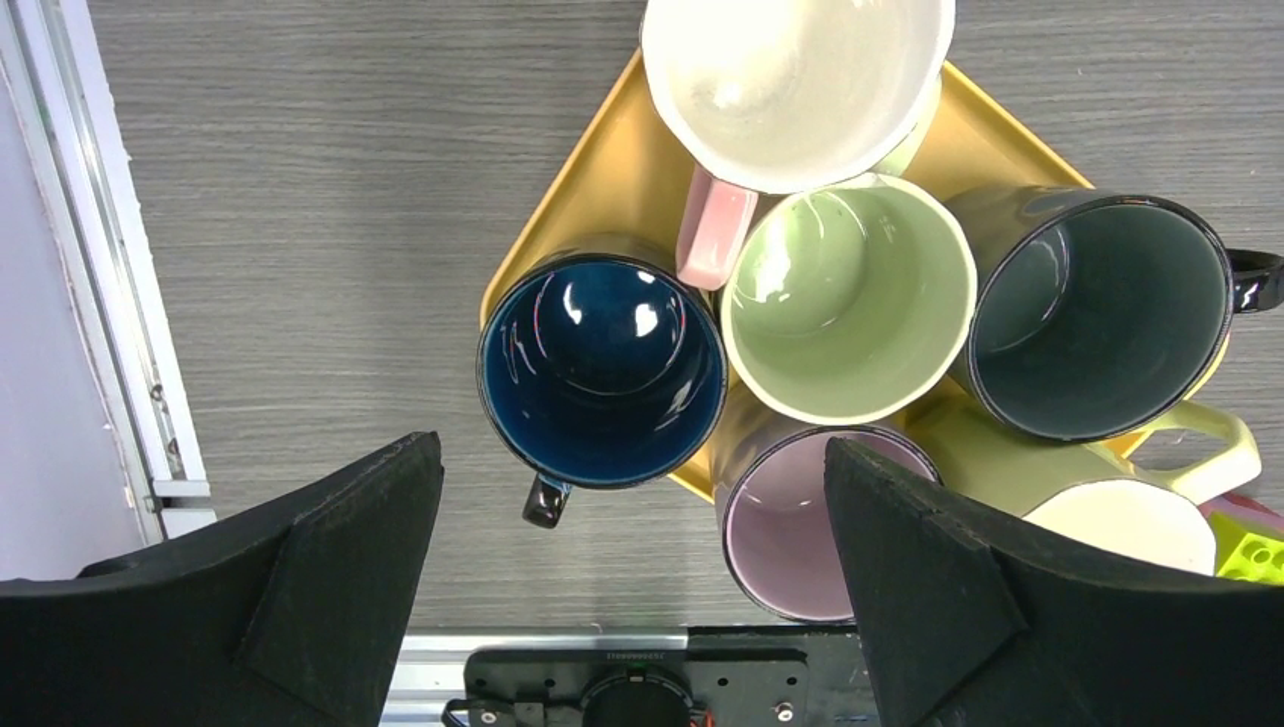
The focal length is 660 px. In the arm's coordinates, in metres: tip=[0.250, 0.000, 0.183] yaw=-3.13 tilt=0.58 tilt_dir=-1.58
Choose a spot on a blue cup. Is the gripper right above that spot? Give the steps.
Blue cup: at (600, 355)
Where the gripper would land: (632, 304)
Error right in the picture ≈ -0.016 m
Error up in the picture ≈ -0.024 m
Picture right, in the arm's axes = (cos(yaw), sin(yaw)) = (cos(-3.13), sin(-3.13)) = (-1.000, -0.012)
Picture up, in the arm's axes = (-sin(yaw), cos(yaw)) = (0.012, -1.000)
Move = error right × picture right + error up × picture up = -0.016 × (-1.000, -0.012) + (-0.024) × (0.012, -1.000) = (0.016, 0.024) m
New position = tip + move = (0.250, 0.000) + (0.016, 0.024) = (0.266, 0.024) m
Length of the move = √(0.016² + 0.024²) = 0.029 m
Lined up (within 0.02 m)? 0.029 ≥ 0.02, so no
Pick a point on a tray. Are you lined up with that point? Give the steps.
Tray: at (617, 193)
Where the gripper would land: (632, 304)
Error right in the picture ≈ -0.007 m
Error up in the picture ≈ 0.050 m
Picture right, in the arm's axes = (cos(yaw), sin(yaw)) = (cos(-3.13), sin(-3.13)) = (-1.000, -0.012)
Picture up, in the arm's axes = (-sin(yaw), cos(yaw)) = (0.012, -1.000)
Move = error right × picture right + error up × picture up = -0.007 × (-1.000, -0.012) + 0.050 × (0.012, -1.000) = (0.008, -0.050) m
New position = tip + move = (0.250, 0.000) + (0.008, -0.050) = (0.258, -0.050) m
Length of the move = √(0.008² + (-0.050)²) = 0.051 m
Lined up (within 0.02 m)? 0.051 ≥ 0.02, so no
